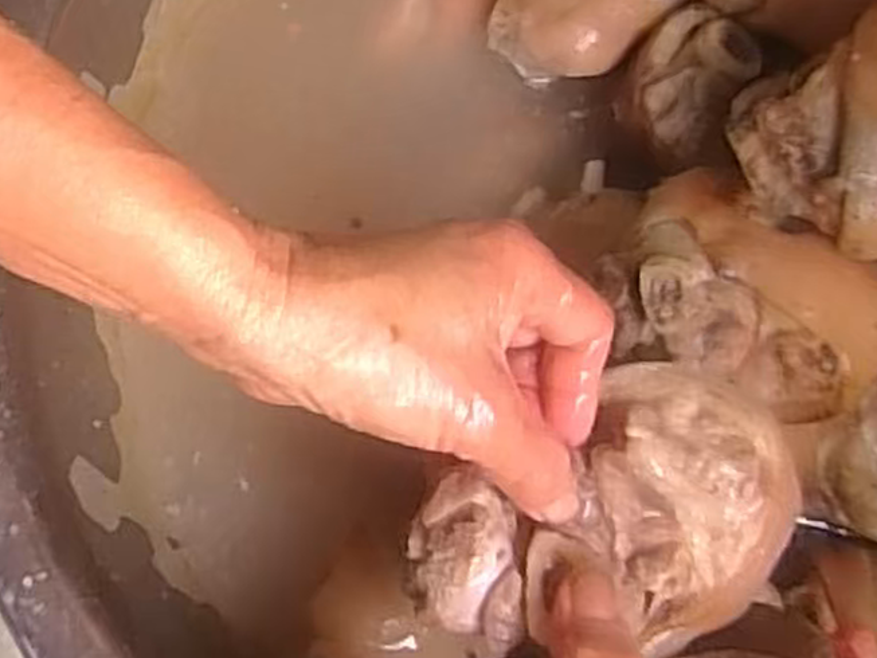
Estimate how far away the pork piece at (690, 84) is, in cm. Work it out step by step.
Opposite edges: (730, 19), (643, 145)
Actual size ≈ 6.2 cm
Apparent size = √((730 − 643)² + (145 − 19)²) = 153 px
Focal length ≈ 1020 px
Distance from the camera = focal length × actual size / apparent size = 1020 × 6.2 / 153 = 41.3 cm
